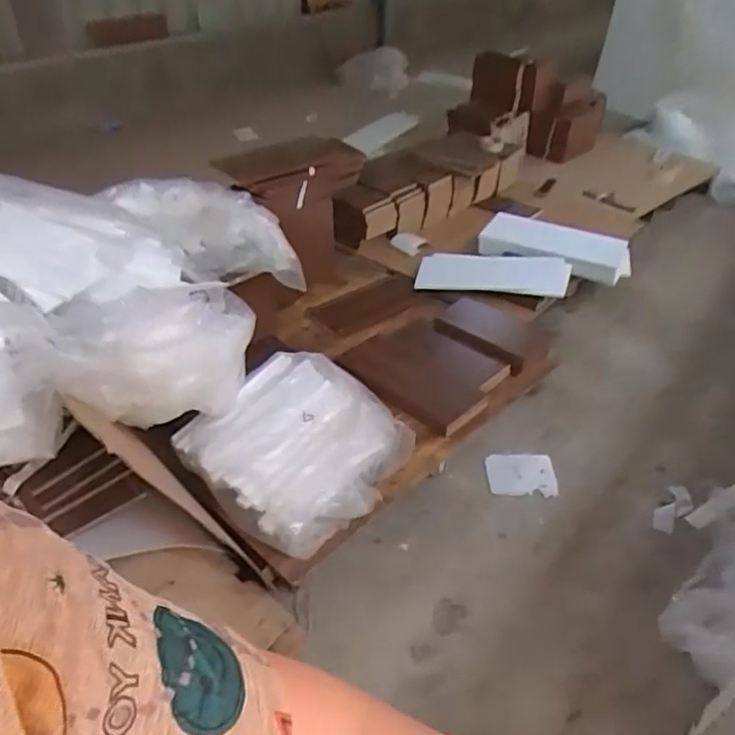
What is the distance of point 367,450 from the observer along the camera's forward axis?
5.176 ft

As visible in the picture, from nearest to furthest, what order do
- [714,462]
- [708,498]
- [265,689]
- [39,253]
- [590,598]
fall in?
1. [265,689]
2. [39,253]
3. [590,598]
4. [708,498]
5. [714,462]

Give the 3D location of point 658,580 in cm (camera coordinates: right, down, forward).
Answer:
(72.5, 53.2, 153.4)

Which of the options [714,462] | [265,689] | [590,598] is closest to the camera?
[265,689]

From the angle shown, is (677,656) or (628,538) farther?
(628,538)

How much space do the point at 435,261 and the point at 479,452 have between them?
0.83 meters

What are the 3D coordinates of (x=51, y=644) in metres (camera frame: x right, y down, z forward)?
(-0.094, 0.082, 0.183)

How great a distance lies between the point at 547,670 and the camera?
141.7 cm

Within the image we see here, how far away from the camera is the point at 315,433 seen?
147.7 cm

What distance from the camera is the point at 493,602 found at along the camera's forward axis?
1.53 metres

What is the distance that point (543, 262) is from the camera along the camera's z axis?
8.170 feet

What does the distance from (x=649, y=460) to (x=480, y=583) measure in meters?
0.82

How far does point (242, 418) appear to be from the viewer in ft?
4.85

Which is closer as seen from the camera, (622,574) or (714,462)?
(622,574)

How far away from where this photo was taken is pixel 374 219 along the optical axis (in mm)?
2581

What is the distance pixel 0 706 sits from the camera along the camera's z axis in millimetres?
157

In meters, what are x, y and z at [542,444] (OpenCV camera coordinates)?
(0.569, 0.250, 2.004)

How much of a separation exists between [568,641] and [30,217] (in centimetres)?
154.9

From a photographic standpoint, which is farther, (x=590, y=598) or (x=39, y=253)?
(x=590, y=598)

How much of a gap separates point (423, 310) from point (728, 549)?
119.1 cm

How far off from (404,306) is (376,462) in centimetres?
85.3

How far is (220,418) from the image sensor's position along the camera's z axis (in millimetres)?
1519

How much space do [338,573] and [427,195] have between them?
1838 mm
